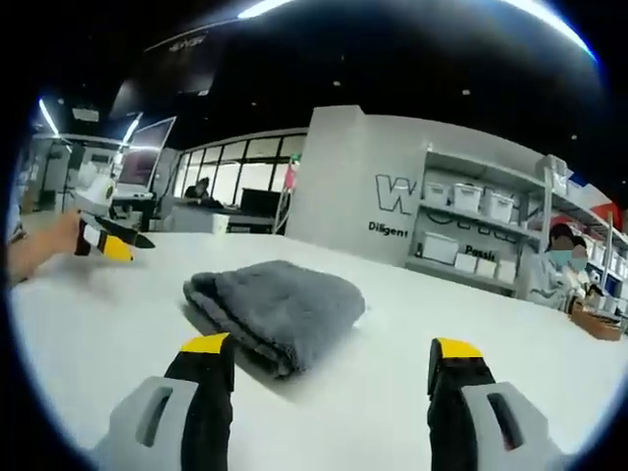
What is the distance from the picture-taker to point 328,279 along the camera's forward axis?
28.5 cm

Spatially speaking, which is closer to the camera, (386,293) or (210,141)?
(386,293)

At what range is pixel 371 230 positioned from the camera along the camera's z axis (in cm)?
262.4

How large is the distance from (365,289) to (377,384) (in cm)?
33.4

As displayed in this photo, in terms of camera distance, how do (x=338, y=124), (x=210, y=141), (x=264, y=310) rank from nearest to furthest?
(x=264, y=310) < (x=338, y=124) < (x=210, y=141)

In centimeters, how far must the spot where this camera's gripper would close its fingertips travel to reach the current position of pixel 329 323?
8.0

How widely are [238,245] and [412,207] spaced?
2247 millimetres

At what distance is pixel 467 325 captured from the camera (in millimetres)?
347

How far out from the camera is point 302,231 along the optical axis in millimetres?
2957

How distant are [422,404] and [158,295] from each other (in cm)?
35.8

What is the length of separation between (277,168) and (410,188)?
256.4cm

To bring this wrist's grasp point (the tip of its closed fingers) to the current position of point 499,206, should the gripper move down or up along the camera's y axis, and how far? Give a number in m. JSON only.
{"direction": "up", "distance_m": 0.427}

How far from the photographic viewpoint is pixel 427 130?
2.23m

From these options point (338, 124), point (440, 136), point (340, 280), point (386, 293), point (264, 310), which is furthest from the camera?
point (338, 124)

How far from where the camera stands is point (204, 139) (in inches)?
174.48

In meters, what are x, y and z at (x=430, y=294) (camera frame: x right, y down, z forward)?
(0.317, 0.148, 0.554)

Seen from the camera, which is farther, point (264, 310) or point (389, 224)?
point (389, 224)

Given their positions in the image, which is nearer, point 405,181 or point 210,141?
point 405,181

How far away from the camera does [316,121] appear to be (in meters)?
2.75

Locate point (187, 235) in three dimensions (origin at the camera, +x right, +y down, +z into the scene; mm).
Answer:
(-498, -35, 640)

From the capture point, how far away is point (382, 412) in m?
0.13

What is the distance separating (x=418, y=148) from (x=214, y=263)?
2725 mm

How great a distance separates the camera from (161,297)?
225 mm

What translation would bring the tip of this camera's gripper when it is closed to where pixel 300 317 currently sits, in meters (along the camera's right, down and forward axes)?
(-0.034, 0.013, 0.060)

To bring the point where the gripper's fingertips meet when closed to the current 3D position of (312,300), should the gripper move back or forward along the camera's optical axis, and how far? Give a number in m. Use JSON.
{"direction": "forward", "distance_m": 0.095}

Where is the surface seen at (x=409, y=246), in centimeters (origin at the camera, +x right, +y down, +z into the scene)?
(82.5, 1.3, 190.3)

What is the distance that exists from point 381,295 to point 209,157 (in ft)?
19.16
